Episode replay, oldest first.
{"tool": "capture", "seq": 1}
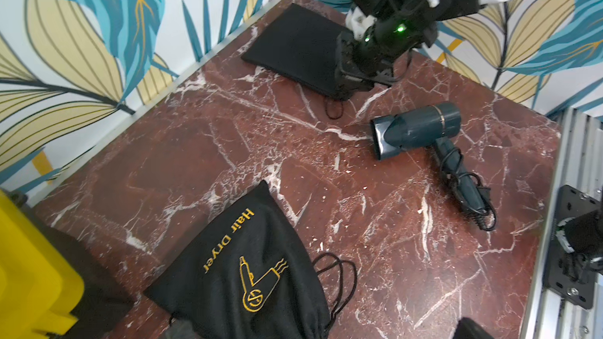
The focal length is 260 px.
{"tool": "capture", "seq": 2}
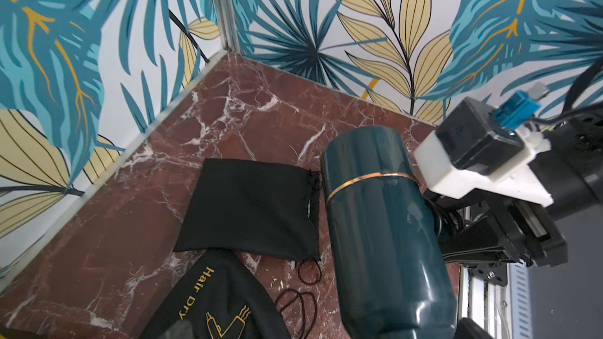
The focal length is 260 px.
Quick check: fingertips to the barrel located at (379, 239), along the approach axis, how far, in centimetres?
5.3 centimeters.
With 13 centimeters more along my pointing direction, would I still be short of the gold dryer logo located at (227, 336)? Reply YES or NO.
YES.
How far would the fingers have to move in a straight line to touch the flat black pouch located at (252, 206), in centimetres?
43.3 centimeters.
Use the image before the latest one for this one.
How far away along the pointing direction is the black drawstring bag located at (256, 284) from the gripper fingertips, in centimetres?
17.8 centimeters.
